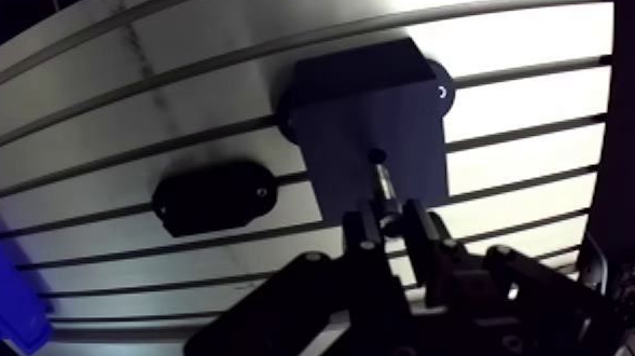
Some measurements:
Input: Which one's nearer, pixel (104,261) or pixel (157,59)?
A: pixel (104,261) B: pixel (157,59)
Output: B
Input: How far does pixel (97,221) lie from the point of view of this shot?
A: 13.4 inches B: 20.0 inches
Output: A
Input: Which of these is closer to the viewer: pixel (480,36) or pixel (617,232)?
A: pixel (480,36) B: pixel (617,232)
Output: A
Input: Going by depth from the camera, is pixel (361,96) the nearer one relative to pixel (136,312)?
A: Yes B: No
Output: A
